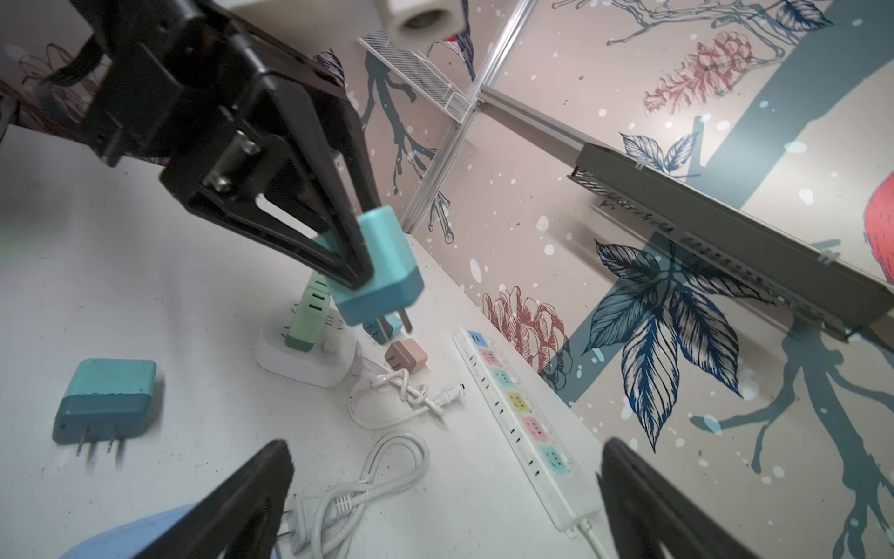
**Which way, and how far, should the hand shift sideways to be centered on the plug located at (104, 406) in inches? Roughly is fine.**
9 in left or so.

**Please say whether the blue socket block located at (392, 289) lies to the right of the robot's hand. Reply YES or NO.**
NO

**how far do I still have to push forward to be even with the blue socket block located at (392, 289)
Report lengths in inches. Roughly is fine.**
3 in.

**The plug located at (104, 406): how far in front of the fingers, along the direction the hand points in inches? Roughly is fine.**
Roughly 3 in.

